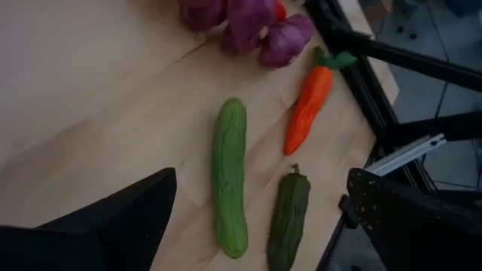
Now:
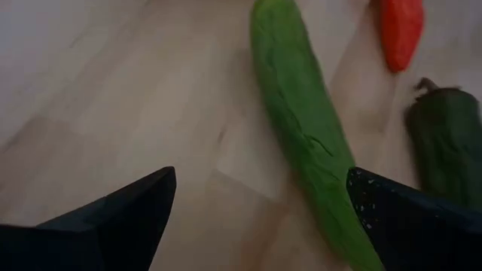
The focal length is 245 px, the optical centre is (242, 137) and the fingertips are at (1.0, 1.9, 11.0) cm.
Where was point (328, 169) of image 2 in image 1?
[229, 199]
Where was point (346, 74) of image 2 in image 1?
[259, 148]
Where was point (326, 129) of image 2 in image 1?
[235, 179]
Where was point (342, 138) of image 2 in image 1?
[241, 187]
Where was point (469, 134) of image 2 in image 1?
[299, 200]
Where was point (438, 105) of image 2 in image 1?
[293, 182]
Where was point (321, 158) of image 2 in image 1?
[227, 193]
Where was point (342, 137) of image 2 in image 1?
[241, 186]
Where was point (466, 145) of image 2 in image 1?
[295, 205]
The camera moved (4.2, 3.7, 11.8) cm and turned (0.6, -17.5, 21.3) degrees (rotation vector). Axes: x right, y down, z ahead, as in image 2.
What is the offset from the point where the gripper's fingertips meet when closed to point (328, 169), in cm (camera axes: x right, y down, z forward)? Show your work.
Match in image 1: (229, 199)
Lens distortion: small, but the shift is too small to rely on once the turn is undone
Estimated depth: about 12.4 cm
Right of the camera = (x - centre x) * depth / focal length = (328 - 242) * 12.4 / 245 = 4.4 cm
Down from the camera = (y - centre y) * depth / focal length = (169 - 137) * 12.4 / 245 = 1.6 cm
From the fingertips = (right, down, depth) - fingertips = (4.4, 1.6, 12.4) - (1.0, 1.9, 11.0) = (3.4, -0.3, 1.4) cm
If I closed now, would that point be between the fingertips? maybe
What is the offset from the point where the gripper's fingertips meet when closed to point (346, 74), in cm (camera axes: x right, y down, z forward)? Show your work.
Match in image 1: (259, 148)
Lens distortion: small
With the camera's turn undone = (259, 148) rotated by (-0.6, 17.5, -21.3) degrees = (340, 129)
Parallax in y = 129 - 74 = 55 px
Pixels from centre = 129 - 137 = -8 px
Depth = (focal length * move down - pixels from centre * move ahead) / parallax = (245 * 3.7 - (-8) * 11.8) / 55 = (906.5 - (-94.4)) / 55 = 1000.9 / 55 = 18.2 cm
Right of the camera = (x - centre x) * depth / focal length = (346 - 242) * 18.2 / 245 = 7.7 cm
Down from the camera = (y - centre y) * depth / focal length = (74 - 137) * 18.2 / 245 = -4.7 cm
From the fingertips = (right, down, depth) - fingertips = (7.7, -4.7, 18.2) - (1.0, 1.9, 11.0) = (6.7, -6.6, 7.2) cm
If I closed now, would that point be between the fingertips? no
